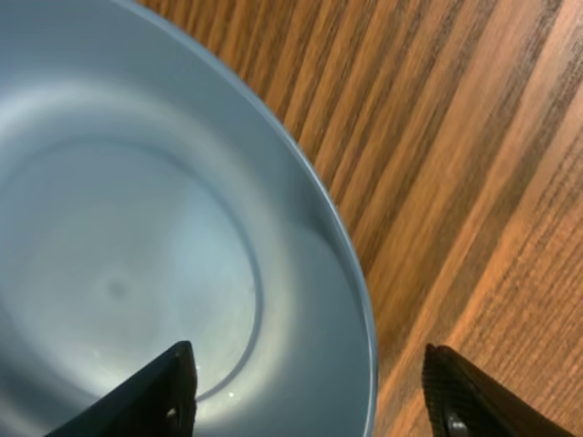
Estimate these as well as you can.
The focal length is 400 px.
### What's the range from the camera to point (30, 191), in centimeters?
15.6 cm

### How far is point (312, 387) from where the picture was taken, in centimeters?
14.6 cm

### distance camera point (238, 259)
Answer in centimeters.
14.4 cm

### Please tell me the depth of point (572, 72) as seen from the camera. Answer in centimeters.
10.9 cm

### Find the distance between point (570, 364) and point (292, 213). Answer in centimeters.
11.1 cm

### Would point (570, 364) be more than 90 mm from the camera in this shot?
yes

